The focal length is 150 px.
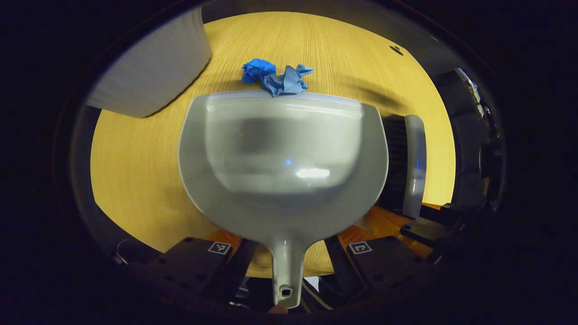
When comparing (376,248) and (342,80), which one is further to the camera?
(342,80)

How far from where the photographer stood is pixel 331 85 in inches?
6.30

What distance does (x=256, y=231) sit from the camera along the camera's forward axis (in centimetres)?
10.2

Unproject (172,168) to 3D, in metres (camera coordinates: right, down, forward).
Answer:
(-0.155, 0.006, 0.147)

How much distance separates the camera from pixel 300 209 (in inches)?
5.38

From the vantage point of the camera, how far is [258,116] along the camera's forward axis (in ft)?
0.465

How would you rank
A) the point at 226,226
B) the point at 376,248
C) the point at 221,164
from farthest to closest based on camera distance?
the point at 221,164 > the point at 226,226 > the point at 376,248

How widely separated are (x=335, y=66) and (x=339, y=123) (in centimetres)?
11.7

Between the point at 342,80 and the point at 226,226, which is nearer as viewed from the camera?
the point at 226,226

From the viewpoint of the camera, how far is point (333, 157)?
0.489 feet

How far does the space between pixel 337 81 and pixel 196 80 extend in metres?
0.205

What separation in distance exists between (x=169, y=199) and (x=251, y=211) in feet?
0.446

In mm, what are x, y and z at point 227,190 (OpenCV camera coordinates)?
(-62, 29, 136)

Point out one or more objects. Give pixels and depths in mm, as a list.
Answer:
- dustpan [283, 157]: 145 mm

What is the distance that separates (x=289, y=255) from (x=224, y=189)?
92 millimetres

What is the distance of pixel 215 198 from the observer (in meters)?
0.117

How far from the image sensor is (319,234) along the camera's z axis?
0.100 meters

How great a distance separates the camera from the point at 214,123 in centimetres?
13.8
